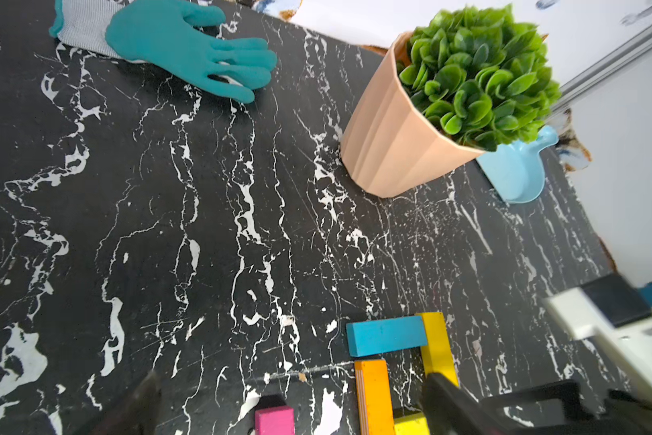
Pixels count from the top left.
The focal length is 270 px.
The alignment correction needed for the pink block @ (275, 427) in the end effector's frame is 15 millimeters to the left and 133 millimeters down.
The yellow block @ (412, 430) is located 224 millimeters from the end effector's fingertips.
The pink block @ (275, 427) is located 148 millimeters from the end effector's fingertips.
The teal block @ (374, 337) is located 194 millimeters from the end effector's fingertips.
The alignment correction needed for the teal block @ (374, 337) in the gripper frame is 79 millimeters to the right and 117 millimeters down.
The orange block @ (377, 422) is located 195 millimeters from the end effector's fingertips.
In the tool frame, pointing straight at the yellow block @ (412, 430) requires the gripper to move down.
